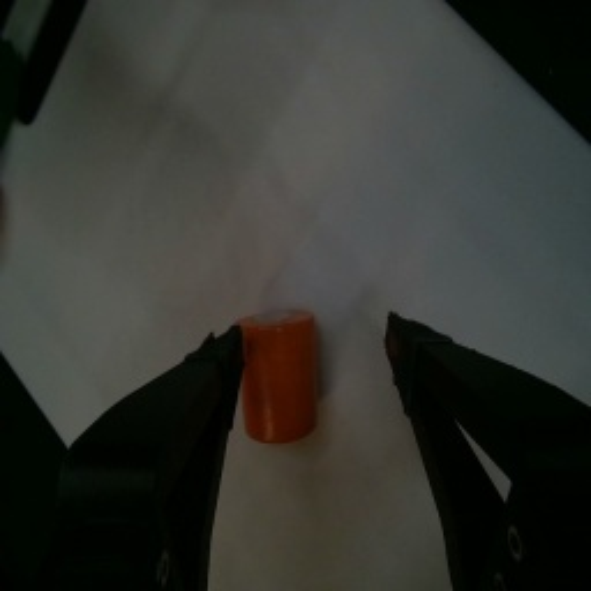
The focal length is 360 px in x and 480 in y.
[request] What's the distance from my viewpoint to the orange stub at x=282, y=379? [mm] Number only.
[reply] 152
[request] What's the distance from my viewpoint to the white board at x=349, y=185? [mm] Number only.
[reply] 169
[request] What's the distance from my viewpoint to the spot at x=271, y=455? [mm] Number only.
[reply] 188
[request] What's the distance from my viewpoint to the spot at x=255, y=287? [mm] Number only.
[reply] 184
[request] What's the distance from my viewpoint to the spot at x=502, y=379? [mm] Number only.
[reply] 90
